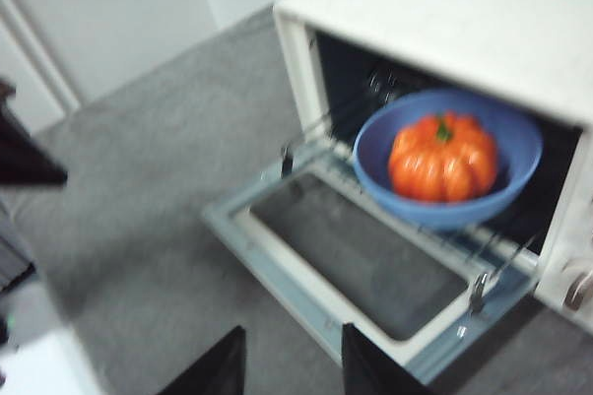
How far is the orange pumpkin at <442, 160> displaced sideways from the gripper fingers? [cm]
11.0 centimetres to the right.
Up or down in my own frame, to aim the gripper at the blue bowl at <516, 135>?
Up.
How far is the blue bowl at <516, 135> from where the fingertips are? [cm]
Around 27.9 centimetres.
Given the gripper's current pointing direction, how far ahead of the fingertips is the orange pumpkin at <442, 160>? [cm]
Around 21.8 centimetres.
